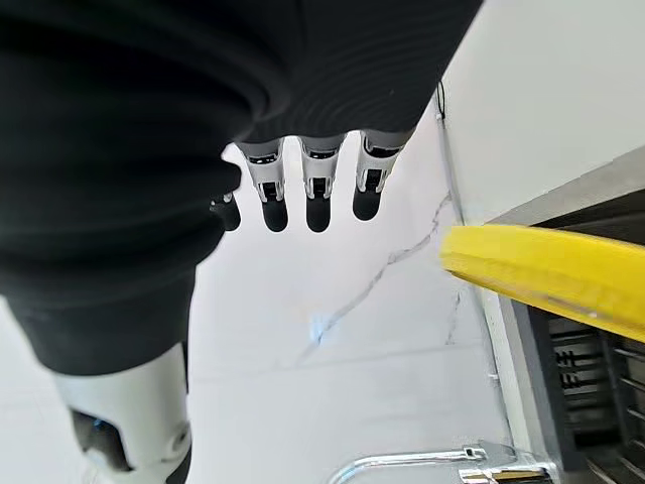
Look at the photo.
Q: Does point (345, 249) appear deeper in the image than point (67, 402)? (yes/no)
A: yes
Q: Is point (544, 50) in front of point (368, 299), as seen from the camera? (yes/no)
A: yes
Q: the camera and point (162, 295) less than 9.3 centimetres apart? (yes/no)
A: yes
Q: Tell me how far into the scene point (328, 424) sits, measured from the camera. Report lengths in centimeters. Number only.
A: 55.9
Q: Distance of point (285, 469) from the lens? Report lengths in centimeters. Number only.
A: 58.4
Q: Tell me how far it is between point (162, 295) and point (368, 299). Report lengths in centimeters. Number only.
A: 49.1
